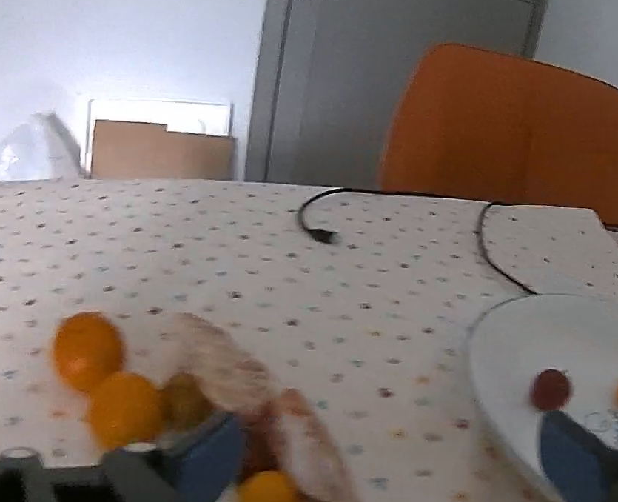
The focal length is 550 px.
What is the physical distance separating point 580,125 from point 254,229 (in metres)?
0.58

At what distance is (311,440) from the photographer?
23.2cm

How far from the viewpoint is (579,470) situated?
10.6 cm

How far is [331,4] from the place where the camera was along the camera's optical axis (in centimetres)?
156.3

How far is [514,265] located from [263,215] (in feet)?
0.75

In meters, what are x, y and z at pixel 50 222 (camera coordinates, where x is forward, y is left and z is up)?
(0.442, 0.225, 0.027)

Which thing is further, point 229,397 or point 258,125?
point 258,125

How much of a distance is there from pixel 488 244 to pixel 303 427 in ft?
1.06

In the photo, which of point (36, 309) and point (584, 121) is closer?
point (36, 309)

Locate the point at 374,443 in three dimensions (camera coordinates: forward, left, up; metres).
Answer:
(0.267, -0.032, -0.098)

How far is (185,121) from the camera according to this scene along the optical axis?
1682 mm

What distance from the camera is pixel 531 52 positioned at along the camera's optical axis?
1669 mm

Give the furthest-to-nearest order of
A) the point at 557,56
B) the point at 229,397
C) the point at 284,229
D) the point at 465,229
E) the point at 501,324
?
the point at 557,56, the point at 465,229, the point at 284,229, the point at 501,324, the point at 229,397

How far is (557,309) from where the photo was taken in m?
0.34

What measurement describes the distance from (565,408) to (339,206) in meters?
0.30

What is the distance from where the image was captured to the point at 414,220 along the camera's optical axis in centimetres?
52.2

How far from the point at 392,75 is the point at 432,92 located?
1025 mm

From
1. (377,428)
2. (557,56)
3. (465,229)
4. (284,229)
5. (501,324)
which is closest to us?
(377,428)

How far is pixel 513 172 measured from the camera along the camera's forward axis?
30.63 inches

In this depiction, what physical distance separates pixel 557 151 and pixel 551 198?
2.96 inches

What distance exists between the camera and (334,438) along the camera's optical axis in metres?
0.27

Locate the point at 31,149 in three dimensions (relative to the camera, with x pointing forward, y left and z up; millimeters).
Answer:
(1446, 815, 301)

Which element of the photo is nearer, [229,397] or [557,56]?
[229,397]
